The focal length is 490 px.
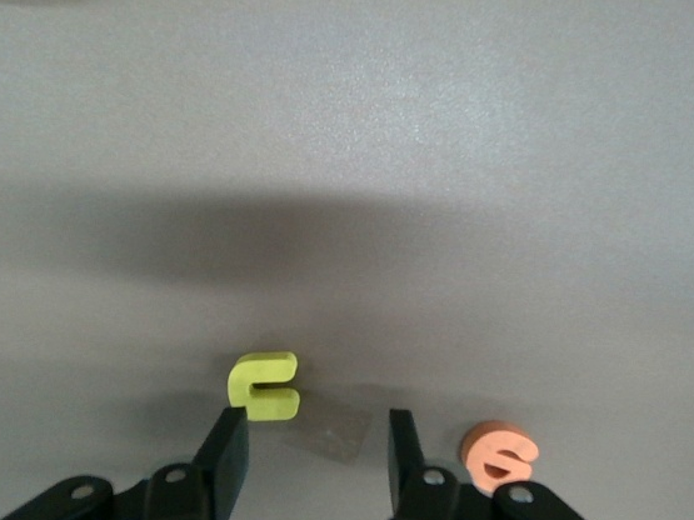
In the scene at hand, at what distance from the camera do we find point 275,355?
0.569 feet

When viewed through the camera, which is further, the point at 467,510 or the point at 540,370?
the point at 540,370

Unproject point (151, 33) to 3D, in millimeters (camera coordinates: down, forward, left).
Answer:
(-74, 158, 64)

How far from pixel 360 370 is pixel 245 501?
2.77 inches

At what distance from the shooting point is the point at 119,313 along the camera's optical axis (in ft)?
0.572

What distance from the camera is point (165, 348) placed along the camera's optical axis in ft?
0.580

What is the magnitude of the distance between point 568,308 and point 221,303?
0.125m

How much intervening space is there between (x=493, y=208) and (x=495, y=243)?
12 millimetres

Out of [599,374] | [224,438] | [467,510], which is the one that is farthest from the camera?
[599,374]

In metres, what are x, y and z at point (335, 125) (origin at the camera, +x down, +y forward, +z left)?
(-0.045, 0.163, 0.004)

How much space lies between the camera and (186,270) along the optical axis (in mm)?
172

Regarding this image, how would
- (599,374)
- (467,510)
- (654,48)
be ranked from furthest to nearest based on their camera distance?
(599,374), (654,48), (467,510)

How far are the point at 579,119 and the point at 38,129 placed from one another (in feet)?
0.603

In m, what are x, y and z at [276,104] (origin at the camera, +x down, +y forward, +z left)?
(-0.052, 0.162, 0.023)

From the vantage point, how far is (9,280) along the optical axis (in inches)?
6.78

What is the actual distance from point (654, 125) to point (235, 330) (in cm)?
16.3

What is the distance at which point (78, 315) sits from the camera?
174 millimetres

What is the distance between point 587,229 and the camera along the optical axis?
0.170 metres

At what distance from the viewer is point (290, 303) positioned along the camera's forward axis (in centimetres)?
17.4

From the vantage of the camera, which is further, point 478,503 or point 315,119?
point 315,119

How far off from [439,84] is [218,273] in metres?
0.100

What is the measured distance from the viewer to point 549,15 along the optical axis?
0.157 meters

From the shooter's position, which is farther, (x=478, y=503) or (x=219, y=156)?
(x=219, y=156)
